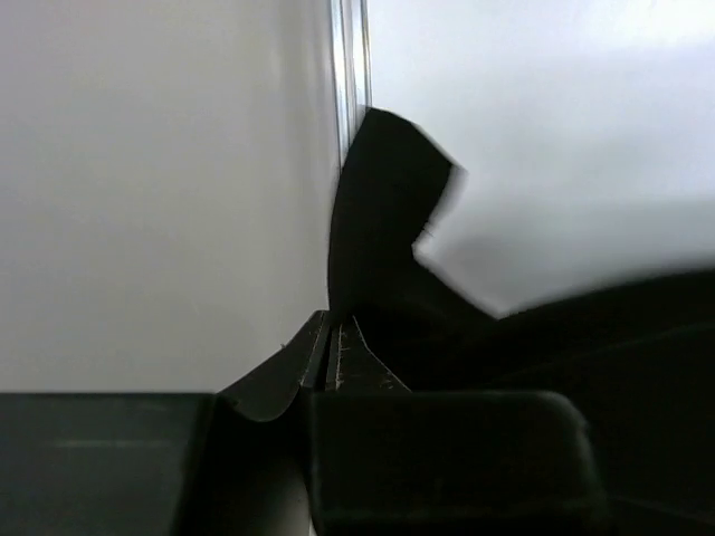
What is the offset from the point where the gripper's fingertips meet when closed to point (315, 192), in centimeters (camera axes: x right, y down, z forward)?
(-2.6, -9.1, 26.1)

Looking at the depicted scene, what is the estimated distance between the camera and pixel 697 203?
256 millimetres

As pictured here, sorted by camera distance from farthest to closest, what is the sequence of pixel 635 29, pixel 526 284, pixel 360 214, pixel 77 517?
pixel 526 284 > pixel 635 29 > pixel 360 214 > pixel 77 517

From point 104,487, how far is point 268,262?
35.2 centimetres

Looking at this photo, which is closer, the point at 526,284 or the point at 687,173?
the point at 687,173

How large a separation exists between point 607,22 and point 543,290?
0.570ft

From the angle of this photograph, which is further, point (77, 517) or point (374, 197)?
point (374, 197)

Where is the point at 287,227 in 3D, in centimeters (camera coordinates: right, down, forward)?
(-5.5, -4.0, 39.1)

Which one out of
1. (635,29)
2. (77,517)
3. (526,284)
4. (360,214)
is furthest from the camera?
(526,284)

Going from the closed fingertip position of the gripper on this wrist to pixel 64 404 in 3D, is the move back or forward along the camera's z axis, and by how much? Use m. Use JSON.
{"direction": "back", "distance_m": 0.116}

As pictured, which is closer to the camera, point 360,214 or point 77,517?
point 77,517

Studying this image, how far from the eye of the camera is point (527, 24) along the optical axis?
0.921 feet

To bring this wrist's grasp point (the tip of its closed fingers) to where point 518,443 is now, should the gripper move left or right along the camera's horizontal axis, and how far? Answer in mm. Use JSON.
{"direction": "right", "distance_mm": 18}

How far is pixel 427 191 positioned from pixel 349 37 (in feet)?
0.886

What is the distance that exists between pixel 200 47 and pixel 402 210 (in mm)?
239

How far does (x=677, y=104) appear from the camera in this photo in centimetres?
25.0

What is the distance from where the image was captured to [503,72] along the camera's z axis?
0.296 metres

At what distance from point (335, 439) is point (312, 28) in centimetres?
41.5

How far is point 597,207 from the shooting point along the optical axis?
28.5 cm

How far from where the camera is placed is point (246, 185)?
349mm

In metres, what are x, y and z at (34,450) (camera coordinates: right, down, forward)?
(-0.023, 0.013, 0.032)

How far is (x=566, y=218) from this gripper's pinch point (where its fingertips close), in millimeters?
219

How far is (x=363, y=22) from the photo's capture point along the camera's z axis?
34.4 centimetres

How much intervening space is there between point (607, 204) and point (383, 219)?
0.209m

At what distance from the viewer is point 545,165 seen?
0.296 m

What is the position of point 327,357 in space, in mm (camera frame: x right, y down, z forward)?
(-5, 20, 102)

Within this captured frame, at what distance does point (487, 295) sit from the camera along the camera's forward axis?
0.343m
